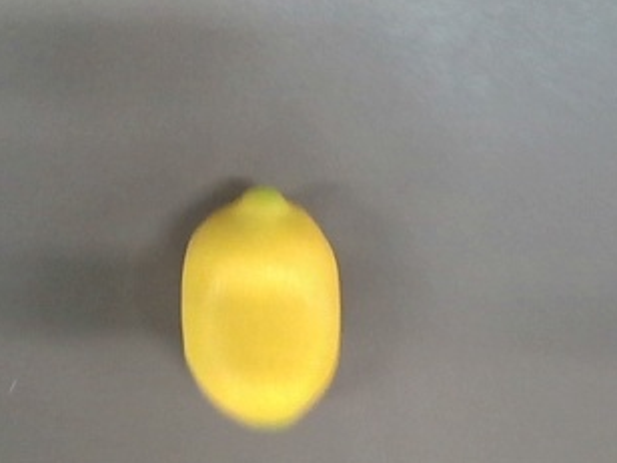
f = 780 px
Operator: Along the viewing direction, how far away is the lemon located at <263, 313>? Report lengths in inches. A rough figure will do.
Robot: About 10 inches
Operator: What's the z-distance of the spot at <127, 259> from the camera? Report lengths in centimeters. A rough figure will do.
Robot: About 32 centimeters
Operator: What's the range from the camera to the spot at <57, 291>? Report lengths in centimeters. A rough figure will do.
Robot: About 32 centimeters
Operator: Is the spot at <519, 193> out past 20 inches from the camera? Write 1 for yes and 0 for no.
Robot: 0
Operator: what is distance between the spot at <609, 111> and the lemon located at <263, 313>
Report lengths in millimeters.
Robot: About 160 millimeters
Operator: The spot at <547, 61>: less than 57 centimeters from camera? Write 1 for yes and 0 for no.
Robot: 1
